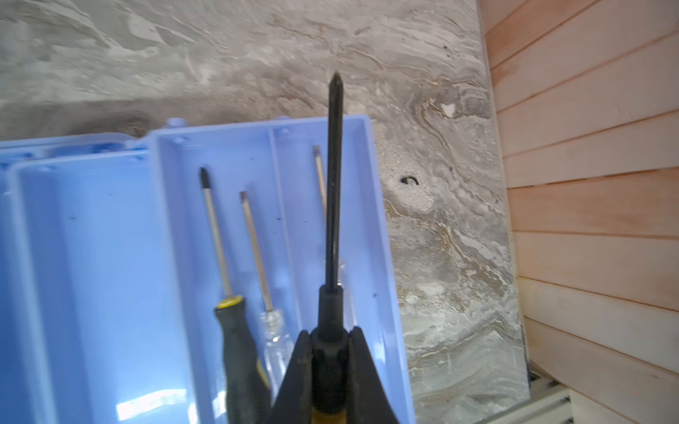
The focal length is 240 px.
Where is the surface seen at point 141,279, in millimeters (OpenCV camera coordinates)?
(-123, 46, 161)

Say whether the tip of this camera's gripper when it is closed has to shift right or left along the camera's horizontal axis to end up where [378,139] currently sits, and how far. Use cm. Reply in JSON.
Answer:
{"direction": "right", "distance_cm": 6.9}

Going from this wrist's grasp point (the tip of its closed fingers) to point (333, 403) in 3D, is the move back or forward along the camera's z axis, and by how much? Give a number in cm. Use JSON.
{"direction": "back", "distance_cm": 1.8}

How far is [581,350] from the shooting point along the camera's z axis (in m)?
0.325

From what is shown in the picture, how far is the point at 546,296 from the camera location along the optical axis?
0.357 metres

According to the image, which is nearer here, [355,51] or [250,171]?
[250,171]

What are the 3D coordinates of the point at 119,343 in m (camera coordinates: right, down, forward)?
(-0.135, 0.084, 0.157)

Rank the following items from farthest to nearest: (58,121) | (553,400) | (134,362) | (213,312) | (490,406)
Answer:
1. (553,400)
2. (490,406)
3. (58,121)
4. (134,362)
5. (213,312)

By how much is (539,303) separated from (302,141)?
1.467 feet

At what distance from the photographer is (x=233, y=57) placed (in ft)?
0.844

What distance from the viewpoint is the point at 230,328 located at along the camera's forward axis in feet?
0.432

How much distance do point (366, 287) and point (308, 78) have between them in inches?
8.92

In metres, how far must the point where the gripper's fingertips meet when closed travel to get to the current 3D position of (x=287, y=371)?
0.025

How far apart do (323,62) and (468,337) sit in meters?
0.375

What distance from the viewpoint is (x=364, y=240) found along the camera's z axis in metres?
0.164

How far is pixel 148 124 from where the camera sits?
0.237 metres

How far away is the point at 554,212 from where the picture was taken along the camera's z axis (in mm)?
335

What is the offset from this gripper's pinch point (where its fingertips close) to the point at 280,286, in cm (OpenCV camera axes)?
(-2.5, -0.4, 5.5)

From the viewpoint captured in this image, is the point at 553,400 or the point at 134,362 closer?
the point at 134,362

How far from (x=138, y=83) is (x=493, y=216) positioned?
0.449 metres

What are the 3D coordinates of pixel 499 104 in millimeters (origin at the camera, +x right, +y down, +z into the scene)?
(291, -160, 390)

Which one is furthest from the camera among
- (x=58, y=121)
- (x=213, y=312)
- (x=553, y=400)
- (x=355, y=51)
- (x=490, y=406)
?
(x=553, y=400)

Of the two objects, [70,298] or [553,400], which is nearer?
[70,298]

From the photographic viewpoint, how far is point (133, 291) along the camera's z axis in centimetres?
16.0

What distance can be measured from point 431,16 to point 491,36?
0.153 meters

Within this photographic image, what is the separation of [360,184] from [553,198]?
1.131ft

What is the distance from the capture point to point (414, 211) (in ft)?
0.983
